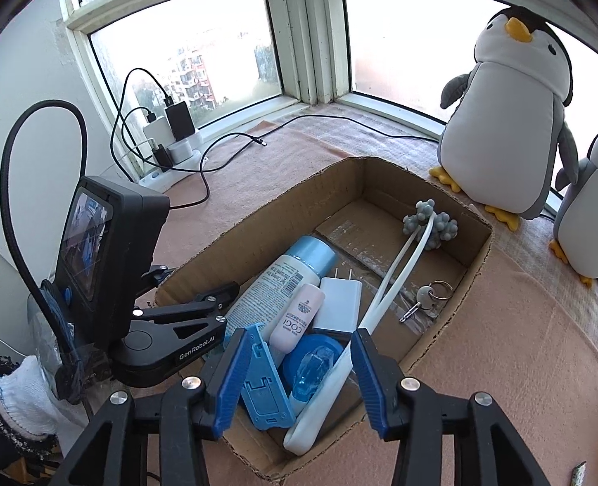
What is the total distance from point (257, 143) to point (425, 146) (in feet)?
0.981

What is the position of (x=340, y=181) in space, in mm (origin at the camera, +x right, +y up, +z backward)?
(45, 67, -272)

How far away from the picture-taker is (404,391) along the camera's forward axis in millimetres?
67

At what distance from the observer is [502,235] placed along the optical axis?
0.251 meters

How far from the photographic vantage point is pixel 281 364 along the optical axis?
0.171 meters

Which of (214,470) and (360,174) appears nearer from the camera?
(214,470)

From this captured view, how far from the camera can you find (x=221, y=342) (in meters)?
0.166

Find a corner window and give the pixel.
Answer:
[225, 52]

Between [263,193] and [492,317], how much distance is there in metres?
0.312

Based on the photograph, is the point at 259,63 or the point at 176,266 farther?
the point at 259,63

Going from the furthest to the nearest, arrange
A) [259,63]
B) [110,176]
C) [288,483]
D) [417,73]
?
[259,63], [417,73], [110,176], [288,483]

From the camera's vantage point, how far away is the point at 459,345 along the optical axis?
181 mm

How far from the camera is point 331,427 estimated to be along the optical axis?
6.01 inches

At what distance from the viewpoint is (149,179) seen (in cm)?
37.2

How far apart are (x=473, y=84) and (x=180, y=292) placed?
1.323 ft

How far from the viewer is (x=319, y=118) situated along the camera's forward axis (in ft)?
1.591

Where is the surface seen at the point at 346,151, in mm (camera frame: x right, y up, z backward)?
(73, 144, -378)

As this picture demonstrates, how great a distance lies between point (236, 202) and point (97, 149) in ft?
0.860
